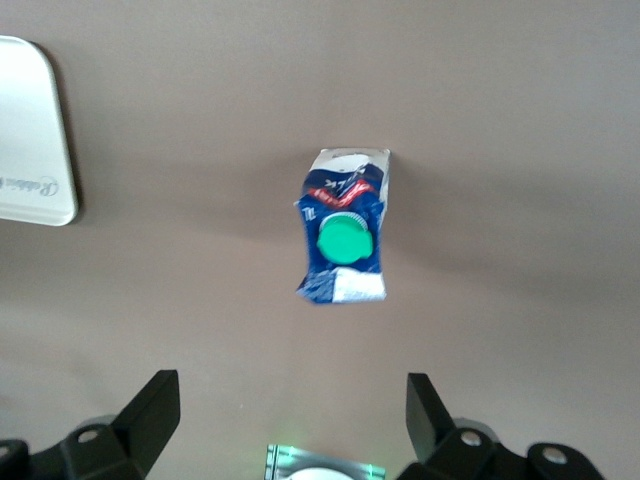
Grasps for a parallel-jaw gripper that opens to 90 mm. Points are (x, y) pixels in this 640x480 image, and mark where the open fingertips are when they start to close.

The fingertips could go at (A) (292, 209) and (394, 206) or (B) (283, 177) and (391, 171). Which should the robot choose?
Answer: A

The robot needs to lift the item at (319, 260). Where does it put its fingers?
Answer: [[298, 236], [396, 233]]

